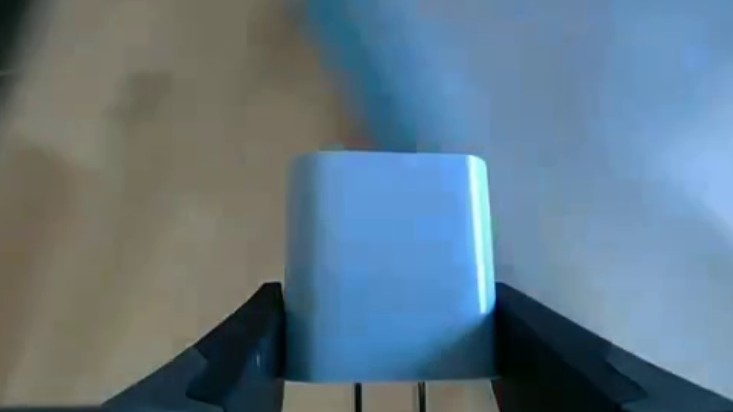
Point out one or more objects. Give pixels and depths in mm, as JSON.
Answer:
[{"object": "small white wall charger", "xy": [388, 259], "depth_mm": 89}]

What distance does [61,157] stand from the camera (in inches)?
8.54

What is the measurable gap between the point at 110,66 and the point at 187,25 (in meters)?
0.040

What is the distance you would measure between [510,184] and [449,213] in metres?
0.118

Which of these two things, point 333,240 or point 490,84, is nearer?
point 333,240

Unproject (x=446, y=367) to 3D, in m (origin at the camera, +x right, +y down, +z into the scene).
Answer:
(0.014, 0.029, 0.087)

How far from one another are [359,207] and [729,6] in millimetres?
181

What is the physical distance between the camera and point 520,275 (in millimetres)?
207

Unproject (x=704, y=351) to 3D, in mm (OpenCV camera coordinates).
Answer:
(137, 59, 203)

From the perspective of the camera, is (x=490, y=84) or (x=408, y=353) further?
(x=490, y=84)

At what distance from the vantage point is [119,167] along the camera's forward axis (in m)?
0.215

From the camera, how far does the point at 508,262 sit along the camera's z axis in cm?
20.6

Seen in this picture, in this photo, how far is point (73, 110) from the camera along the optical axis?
0.214m

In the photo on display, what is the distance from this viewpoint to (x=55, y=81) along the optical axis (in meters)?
0.213

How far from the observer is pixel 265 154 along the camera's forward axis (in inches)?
8.24

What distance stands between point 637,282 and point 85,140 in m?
0.243

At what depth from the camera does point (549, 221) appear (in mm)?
203

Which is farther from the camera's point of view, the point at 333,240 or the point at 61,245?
the point at 61,245
